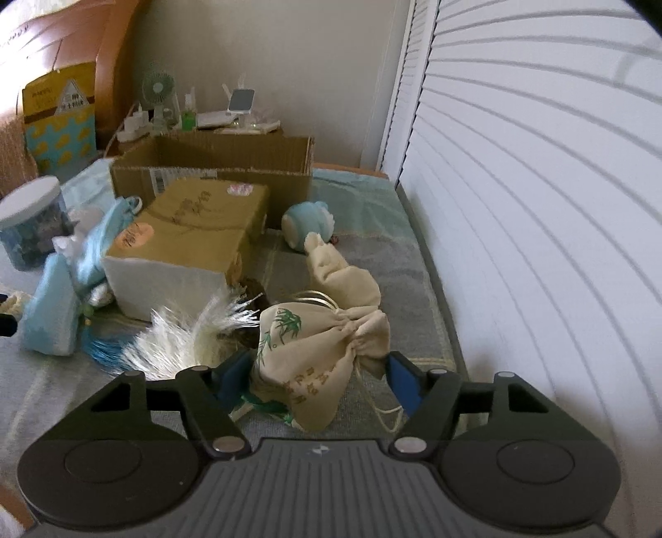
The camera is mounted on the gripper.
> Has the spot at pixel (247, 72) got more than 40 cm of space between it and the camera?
yes
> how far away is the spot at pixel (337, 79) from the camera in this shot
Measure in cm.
about 82 cm
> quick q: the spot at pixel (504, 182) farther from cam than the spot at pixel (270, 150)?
no
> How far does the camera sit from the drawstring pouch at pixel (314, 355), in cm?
about 12 cm
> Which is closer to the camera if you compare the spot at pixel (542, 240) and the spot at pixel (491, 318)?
the spot at pixel (542, 240)
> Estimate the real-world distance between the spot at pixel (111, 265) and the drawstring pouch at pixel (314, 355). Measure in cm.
about 15 cm
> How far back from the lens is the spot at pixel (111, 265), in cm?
about 17 cm
